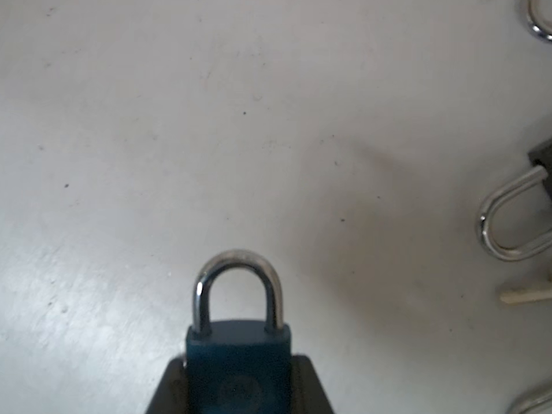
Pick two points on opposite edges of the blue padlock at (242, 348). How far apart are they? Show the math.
Real size ≈ 2.3 cm
Edge pixels: (186, 348), (290, 348)
Apparent size = 290 − 186 = 104 px
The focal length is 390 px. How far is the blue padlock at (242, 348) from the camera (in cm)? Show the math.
Distance = focal length × real size / apparent size = 390 × 2.3 / 104 = 8.6 cm
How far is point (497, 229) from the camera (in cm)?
14.3
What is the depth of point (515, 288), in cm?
14.2
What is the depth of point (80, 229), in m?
0.159
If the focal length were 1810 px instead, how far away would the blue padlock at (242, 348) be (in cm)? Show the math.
Distance = focal length × real size / apparent size = 1810 × 2.3 / 104 = 40.0 cm
